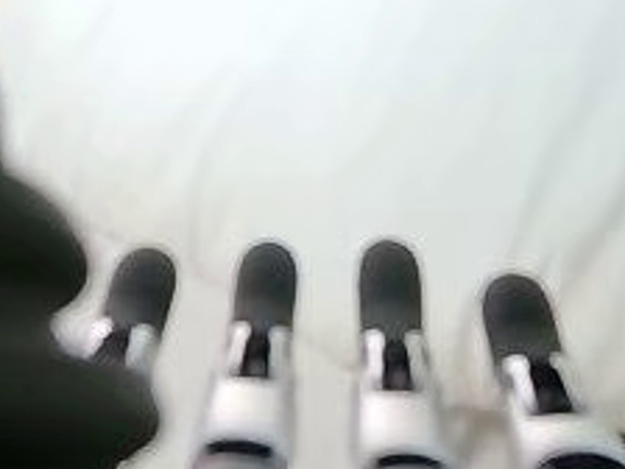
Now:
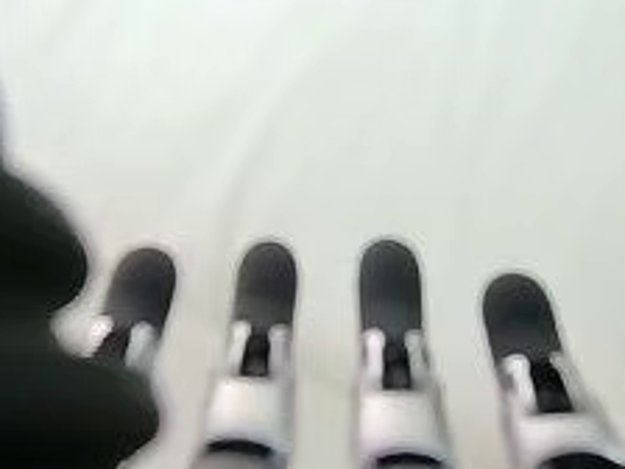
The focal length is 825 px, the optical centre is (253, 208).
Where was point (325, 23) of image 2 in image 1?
[257, 70]
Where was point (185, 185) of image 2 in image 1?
[158, 187]
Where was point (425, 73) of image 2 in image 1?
[317, 113]
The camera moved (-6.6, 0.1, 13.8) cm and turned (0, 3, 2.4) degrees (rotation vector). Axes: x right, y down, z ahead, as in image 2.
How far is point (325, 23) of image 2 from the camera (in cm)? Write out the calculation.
Same point in image 1: (257, 70)
Lens distortion: small
Corrected for the turn = (257, 70) rotated by (0, -3, -2.4) degrees = (208, 71)
Disparity in x = 208 − 325 = -117 px
Pixels from centre = 208 − 253 = -45 px
Depth = (focal length × move right − pixels from centre × move ahead) ÷ disparity = (825 × (-6.6) − (-45) × 13.8) ÷ (-117) = (-5445 − (-621)) ÷ (-117) = -4824 ÷ (-117) = 41.2 cm
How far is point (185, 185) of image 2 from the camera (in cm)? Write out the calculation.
Same point in image 1: (158, 187)
Lens distortion: small
Corrected for the turn = (158, 187) rotated by (0, -3, -2.4) degrees = (113, 192)
Disparity in x = 113 − 185 = -72 px
Pixels from centre = 113 − 253 = -140 px
Depth = (focal length × move right − pixels from centre × move ahead) ÷ disparity = (825 × (-6.6) − (-140) × 13.8) ÷ (-72) = (-5445 − (-1932)) ÷ (-72) = -3513 ÷ (-72) = 48.8 cm
